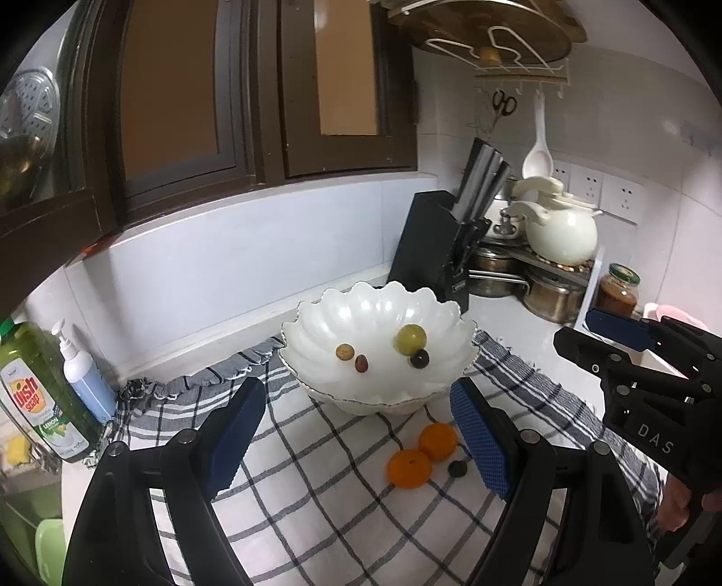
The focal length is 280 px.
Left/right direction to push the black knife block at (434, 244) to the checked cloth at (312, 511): left.
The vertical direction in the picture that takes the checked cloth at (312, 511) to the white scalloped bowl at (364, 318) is up.
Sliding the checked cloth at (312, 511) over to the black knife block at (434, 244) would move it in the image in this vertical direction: up.
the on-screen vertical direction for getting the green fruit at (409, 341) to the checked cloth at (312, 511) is down
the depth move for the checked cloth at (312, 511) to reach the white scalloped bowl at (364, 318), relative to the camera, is farther
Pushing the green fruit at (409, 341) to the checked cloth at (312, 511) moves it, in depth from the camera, closer
